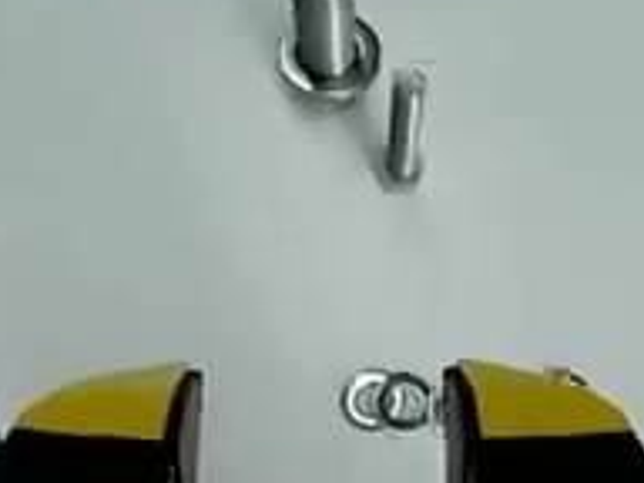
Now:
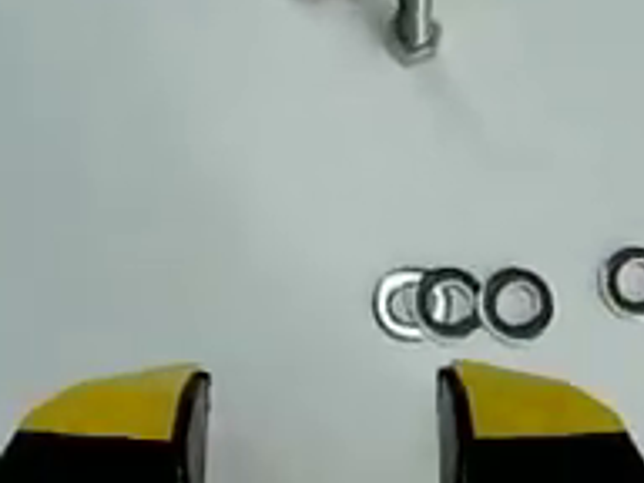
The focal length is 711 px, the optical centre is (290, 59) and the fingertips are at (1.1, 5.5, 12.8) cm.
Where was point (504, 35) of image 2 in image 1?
[483, 163]
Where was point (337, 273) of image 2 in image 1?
[313, 367]
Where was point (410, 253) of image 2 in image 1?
[377, 358]
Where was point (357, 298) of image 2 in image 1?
[329, 392]
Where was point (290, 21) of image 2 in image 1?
[291, 137]
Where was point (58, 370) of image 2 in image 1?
[54, 371]
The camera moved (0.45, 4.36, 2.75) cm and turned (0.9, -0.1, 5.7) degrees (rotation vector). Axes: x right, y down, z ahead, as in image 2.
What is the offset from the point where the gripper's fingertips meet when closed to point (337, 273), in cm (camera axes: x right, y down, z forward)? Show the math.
Same point in image 1: (313, 367)
Lens distortion: too large to triangulate
Estimated depth ≈ 18.1 cm
Right of the camera ≈ 1.2 cm
Down from the camera ≈ 5.6 cm
From the fingertips = (right, down, depth) - fingertips = (1.2, 5.6, 18.1) - (1.1, 5.5, 12.8) = (0.1, 0.1, 5.3) cm
Between the fingers? no
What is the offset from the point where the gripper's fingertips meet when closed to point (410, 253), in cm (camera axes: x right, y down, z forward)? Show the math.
Same point in image 1: (377, 358)
Lens distortion: too large to triangulate
Estimated depth ≈ 18.2 cm
Right of the camera ≈ 3.2 cm
Down from the camera ≈ 5.1 cm
From the fingertips = (right, down, depth) - fingertips = (3.2, 5.1, 18.2) - (1.1, 5.5, 12.8) = (2.1, -0.4, 5.4) cm
Between the fingers? no
